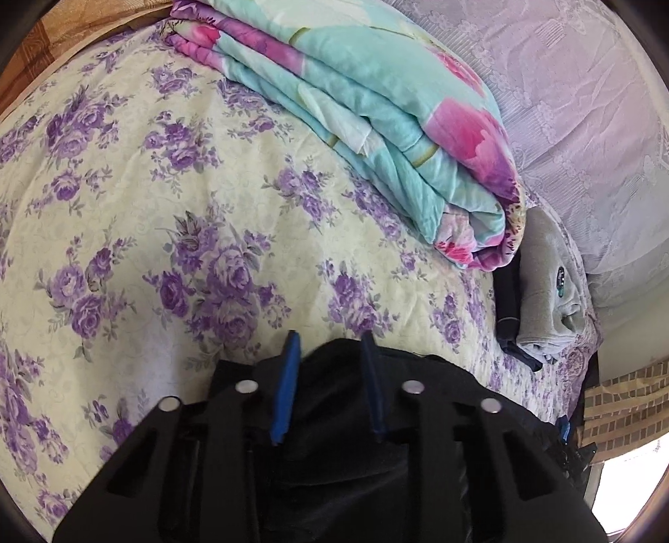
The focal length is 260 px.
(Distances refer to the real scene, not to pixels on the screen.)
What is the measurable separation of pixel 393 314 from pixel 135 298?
0.519 ft

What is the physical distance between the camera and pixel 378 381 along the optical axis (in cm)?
8.4

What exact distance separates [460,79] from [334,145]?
210mm

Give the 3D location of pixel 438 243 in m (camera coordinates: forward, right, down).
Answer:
(0.216, 0.092, -0.025)

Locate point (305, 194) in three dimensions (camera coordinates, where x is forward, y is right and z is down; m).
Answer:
(0.165, -0.019, -0.051)

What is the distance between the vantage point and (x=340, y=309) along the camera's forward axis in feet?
0.505

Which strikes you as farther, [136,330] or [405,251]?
[405,251]

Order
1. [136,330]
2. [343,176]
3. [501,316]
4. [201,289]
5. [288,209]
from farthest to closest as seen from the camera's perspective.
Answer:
[501,316], [343,176], [288,209], [201,289], [136,330]

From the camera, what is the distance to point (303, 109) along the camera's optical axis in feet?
0.594

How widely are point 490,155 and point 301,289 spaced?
0.598 feet

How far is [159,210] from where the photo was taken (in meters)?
0.109

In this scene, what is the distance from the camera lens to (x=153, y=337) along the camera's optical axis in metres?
0.092

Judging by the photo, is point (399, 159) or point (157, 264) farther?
point (399, 159)

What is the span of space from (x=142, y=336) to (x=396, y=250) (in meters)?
0.179

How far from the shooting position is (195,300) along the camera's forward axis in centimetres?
11.0

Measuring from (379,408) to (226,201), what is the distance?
127 mm

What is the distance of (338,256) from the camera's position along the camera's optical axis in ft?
0.542

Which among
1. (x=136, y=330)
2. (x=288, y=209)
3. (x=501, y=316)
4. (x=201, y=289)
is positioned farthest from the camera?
(x=501, y=316)

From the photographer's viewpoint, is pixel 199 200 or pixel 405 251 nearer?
pixel 199 200

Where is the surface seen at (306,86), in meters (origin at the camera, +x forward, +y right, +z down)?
(0.167, -0.022, -0.148)

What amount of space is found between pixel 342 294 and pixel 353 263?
0.082ft

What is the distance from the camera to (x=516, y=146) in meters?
0.439

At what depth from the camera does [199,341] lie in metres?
0.105
